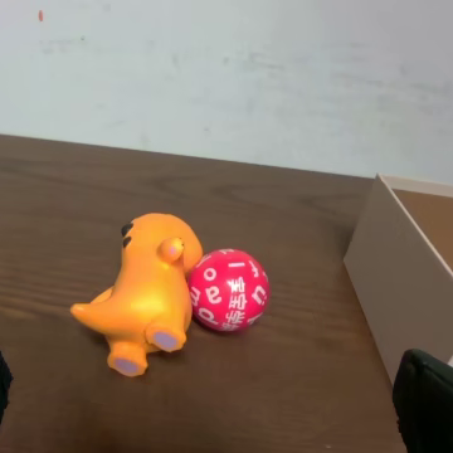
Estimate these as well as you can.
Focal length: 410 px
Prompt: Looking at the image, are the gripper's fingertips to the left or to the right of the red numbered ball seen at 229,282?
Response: Left

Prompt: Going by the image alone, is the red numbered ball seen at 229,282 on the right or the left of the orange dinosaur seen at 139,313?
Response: Right

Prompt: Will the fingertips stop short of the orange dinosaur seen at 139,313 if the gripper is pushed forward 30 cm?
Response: No

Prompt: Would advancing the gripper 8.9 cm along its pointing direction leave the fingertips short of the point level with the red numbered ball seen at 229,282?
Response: Yes

